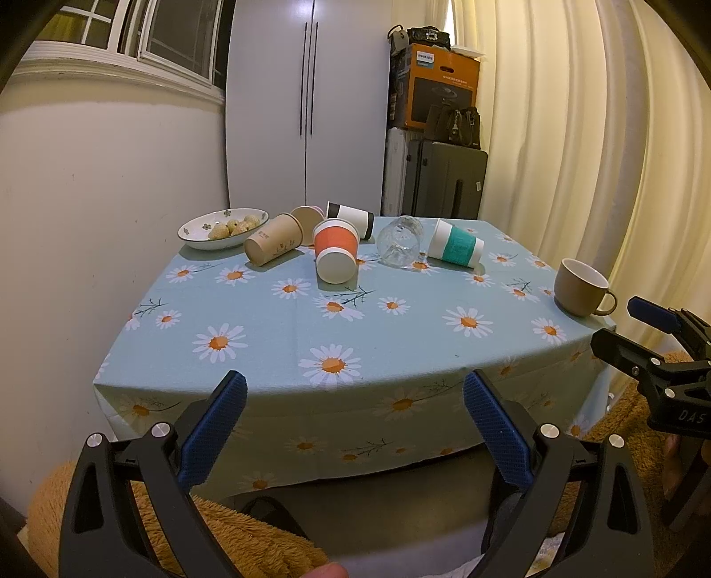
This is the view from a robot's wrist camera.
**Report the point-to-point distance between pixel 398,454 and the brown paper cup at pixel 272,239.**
around 15in

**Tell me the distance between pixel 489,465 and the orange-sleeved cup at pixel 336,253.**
around 25in

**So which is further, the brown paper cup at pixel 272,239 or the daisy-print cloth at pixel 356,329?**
the brown paper cup

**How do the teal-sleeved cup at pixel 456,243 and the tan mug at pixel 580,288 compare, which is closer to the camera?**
the tan mug

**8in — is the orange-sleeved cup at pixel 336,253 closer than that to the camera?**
no

